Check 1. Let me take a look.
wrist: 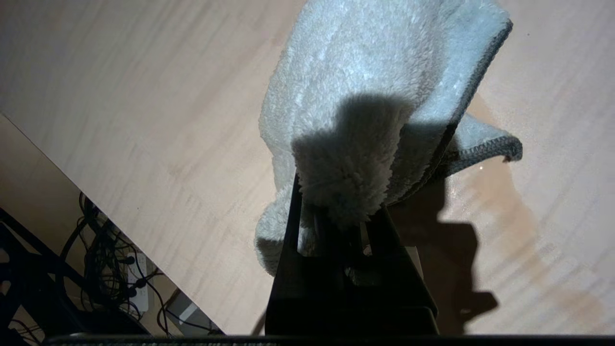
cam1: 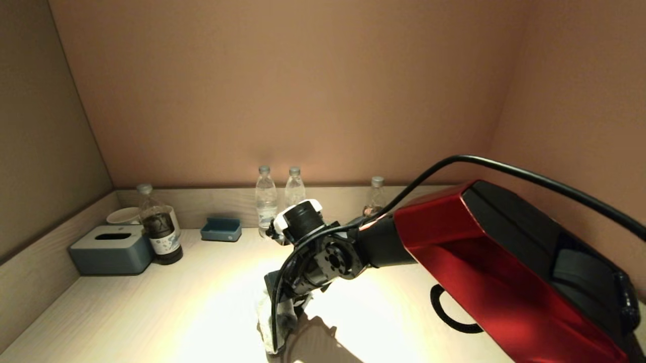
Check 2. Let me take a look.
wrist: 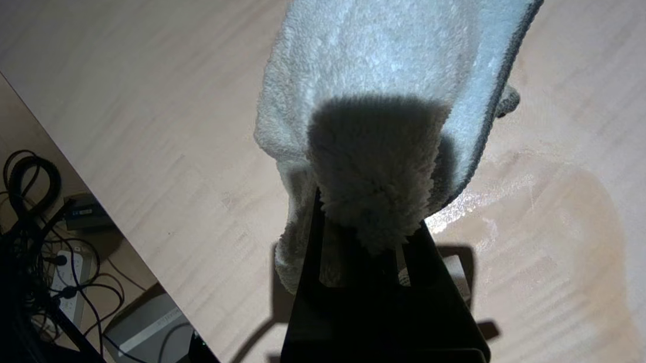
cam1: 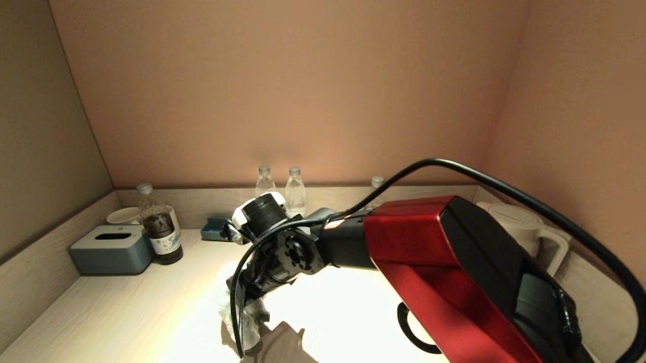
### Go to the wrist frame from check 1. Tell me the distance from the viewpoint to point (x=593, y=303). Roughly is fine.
The depth at point (x=593, y=303) is 0.17 metres.

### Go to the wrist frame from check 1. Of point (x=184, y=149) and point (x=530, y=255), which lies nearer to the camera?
Of point (x=184, y=149) and point (x=530, y=255), nearest the camera position is point (x=530, y=255).

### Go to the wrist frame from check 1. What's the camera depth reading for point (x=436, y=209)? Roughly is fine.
From the look of it, point (x=436, y=209) is 0.20 metres from the camera.

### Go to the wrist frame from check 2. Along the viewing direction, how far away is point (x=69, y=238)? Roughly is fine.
From the look of it, point (x=69, y=238) is 1.17 metres from the camera.

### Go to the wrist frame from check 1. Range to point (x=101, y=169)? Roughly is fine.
From the lens, point (x=101, y=169) is about 0.26 metres away.

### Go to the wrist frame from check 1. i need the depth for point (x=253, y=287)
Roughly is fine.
The distance from the camera to point (x=253, y=287) comes out to 0.23 metres.

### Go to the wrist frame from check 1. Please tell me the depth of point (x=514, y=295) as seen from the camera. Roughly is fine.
From where the picture was taken, point (x=514, y=295) is about 0.18 metres away.

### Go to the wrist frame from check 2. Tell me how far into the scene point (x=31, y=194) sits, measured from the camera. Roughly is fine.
From the look of it, point (x=31, y=194) is 1.20 metres from the camera.

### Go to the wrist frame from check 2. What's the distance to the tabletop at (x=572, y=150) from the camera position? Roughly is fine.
Along the camera's viewing axis, the tabletop at (x=572, y=150) is 0.21 metres out.

